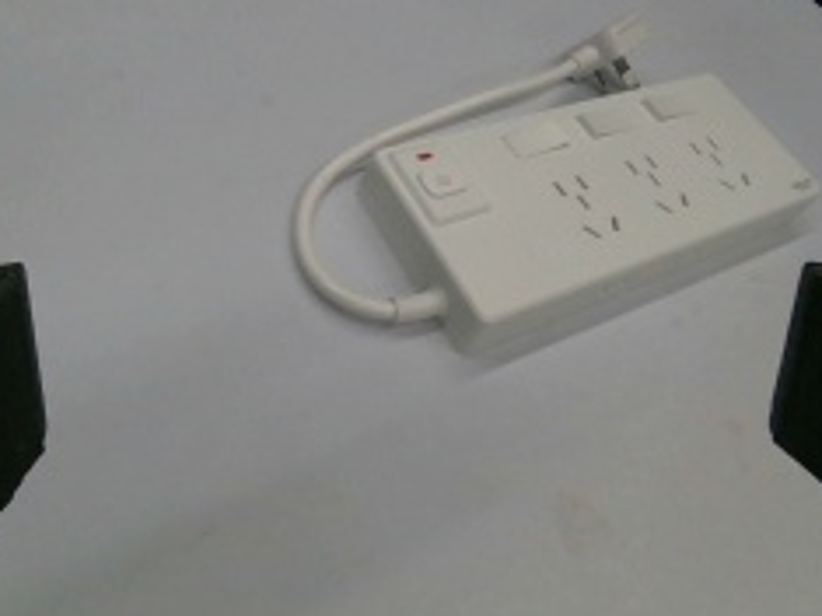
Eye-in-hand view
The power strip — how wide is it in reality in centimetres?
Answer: 9.7 cm wide.
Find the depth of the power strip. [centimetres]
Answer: I'd estimate 31.1 cm.
